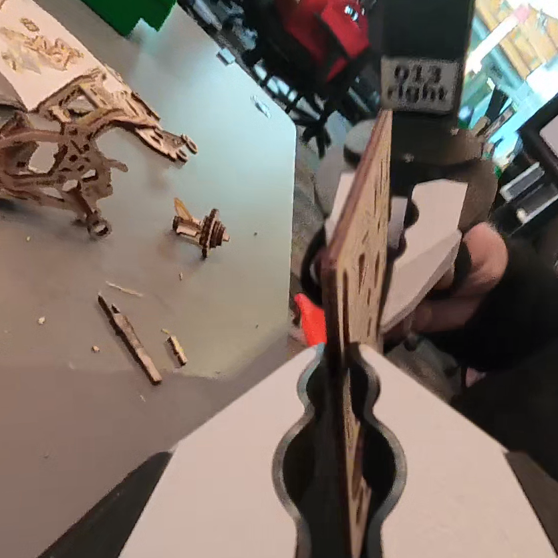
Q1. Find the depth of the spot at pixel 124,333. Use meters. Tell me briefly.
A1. From where the picture was taken, the spot at pixel 124,333 is about 0.294 m away.

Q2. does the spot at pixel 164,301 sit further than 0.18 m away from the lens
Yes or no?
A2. yes

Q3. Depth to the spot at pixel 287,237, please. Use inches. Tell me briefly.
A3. From the lens, the spot at pixel 287,237 is about 22.1 in away.

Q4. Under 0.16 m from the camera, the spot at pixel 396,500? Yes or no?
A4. yes

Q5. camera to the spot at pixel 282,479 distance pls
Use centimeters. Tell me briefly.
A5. Looking through the camera, the spot at pixel 282,479 is about 8.5 cm away.

